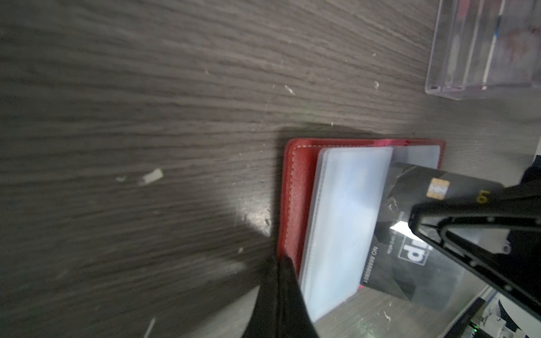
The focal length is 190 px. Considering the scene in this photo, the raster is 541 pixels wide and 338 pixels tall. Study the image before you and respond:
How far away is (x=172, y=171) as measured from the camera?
0.218ft

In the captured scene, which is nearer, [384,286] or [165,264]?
[165,264]

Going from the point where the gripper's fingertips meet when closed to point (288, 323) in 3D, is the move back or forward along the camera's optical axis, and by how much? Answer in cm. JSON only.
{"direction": "back", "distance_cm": 3.6}

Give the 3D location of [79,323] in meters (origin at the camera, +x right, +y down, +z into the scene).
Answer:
(-0.064, 0.049, 0.061)

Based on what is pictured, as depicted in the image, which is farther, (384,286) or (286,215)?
(384,286)

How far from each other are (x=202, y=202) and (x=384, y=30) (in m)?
0.12

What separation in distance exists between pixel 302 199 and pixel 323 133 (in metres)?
0.03

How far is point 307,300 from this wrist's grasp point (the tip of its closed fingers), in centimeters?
2.8

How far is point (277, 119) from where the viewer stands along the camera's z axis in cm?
8.2

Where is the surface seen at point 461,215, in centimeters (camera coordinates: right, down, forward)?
(9.5, 2.5, 9.6)

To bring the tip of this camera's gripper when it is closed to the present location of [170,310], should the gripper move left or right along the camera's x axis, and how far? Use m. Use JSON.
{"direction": "left", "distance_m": 0.041}

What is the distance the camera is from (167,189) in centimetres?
6.7

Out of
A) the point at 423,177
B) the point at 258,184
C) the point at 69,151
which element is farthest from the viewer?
the point at 423,177

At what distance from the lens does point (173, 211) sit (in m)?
0.07

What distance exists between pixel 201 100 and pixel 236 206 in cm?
4.2

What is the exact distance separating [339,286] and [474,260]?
0.231 feet

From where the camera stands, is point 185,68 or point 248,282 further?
point 248,282

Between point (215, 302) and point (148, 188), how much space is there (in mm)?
58

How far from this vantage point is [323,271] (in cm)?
10.4

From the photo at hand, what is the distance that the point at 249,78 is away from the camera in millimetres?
73

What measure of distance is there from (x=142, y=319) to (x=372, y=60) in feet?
0.50

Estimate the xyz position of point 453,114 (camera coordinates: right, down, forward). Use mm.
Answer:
(157, -40, 166)

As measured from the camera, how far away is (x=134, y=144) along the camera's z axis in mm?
59

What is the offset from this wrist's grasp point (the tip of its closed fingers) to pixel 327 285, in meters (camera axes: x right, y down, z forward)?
(0.031, 0.015, 0.015)

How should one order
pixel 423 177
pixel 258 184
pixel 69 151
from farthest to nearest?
pixel 423 177, pixel 258 184, pixel 69 151

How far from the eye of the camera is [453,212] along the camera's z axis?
0.10 metres

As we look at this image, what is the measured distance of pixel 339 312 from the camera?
0.14 metres
